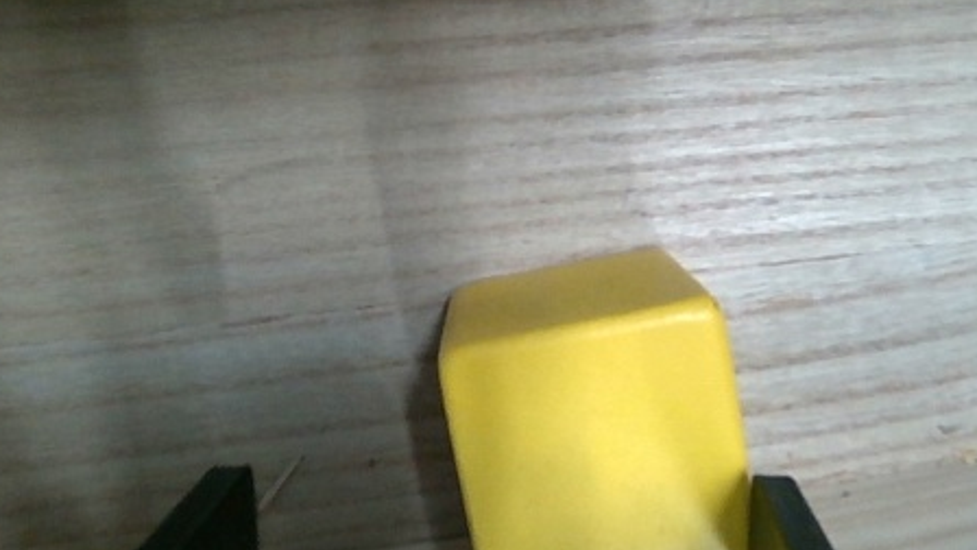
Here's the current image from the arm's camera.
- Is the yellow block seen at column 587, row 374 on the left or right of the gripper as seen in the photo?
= right
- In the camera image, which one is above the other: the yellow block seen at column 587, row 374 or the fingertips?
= the yellow block seen at column 587, row 374
